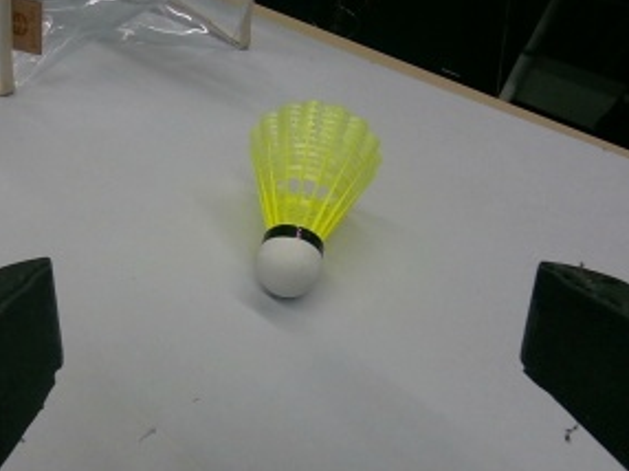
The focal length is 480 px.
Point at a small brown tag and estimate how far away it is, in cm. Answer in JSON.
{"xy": [25, 7], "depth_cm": 27.9}
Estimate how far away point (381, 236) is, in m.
0.24
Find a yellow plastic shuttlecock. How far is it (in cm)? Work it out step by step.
Position in the image: (313, 141)
Edge pixels: (315, 102), (315, 280)
Apparent size = 280 - 102 = 178 px
Actual size: about 7.9 cm
Depth = focal length * actual size / apparent size = 480 * 7.9 / 178 = 21.3 cm
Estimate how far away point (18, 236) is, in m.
0.21
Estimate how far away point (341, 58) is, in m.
0.43
